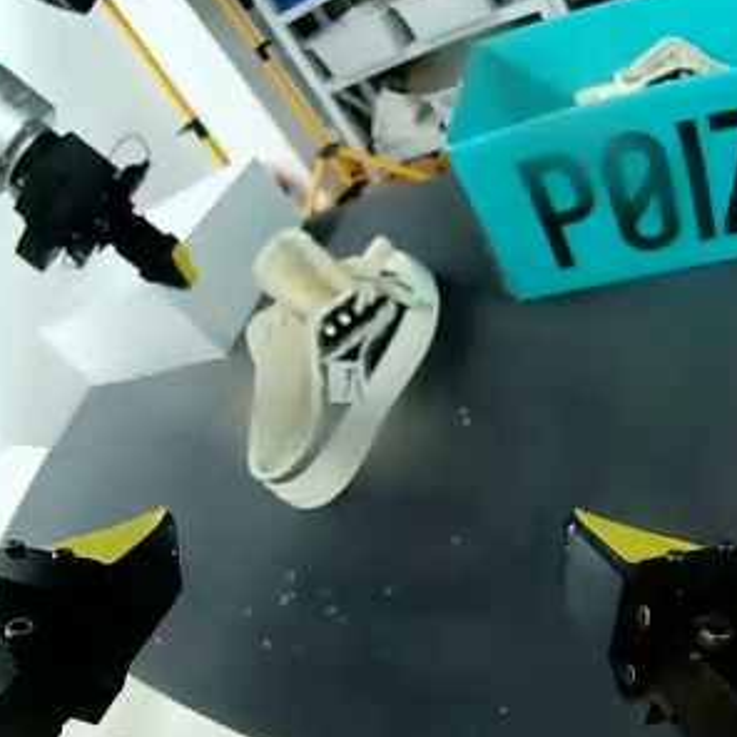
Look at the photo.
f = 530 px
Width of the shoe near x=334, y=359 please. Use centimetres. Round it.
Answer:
13 cm
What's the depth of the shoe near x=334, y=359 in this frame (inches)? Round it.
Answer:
16 in
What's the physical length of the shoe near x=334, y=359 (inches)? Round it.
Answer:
8 in
